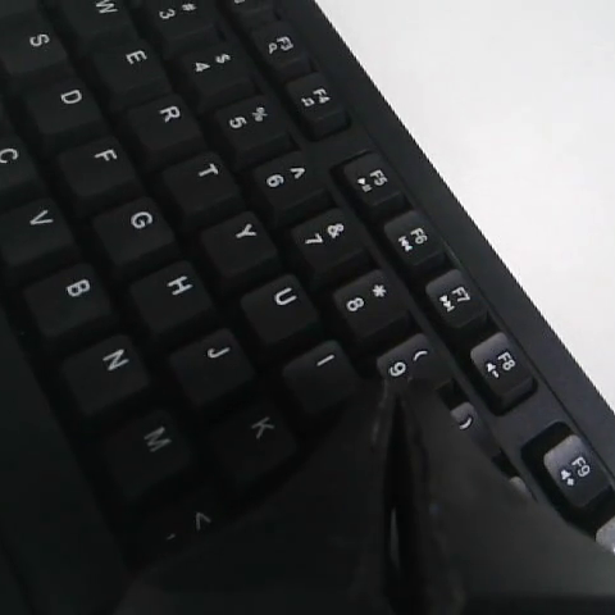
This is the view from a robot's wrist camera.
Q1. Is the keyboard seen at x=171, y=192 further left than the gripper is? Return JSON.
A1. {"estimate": true}

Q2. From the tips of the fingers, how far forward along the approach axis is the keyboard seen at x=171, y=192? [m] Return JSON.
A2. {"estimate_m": 0.05}

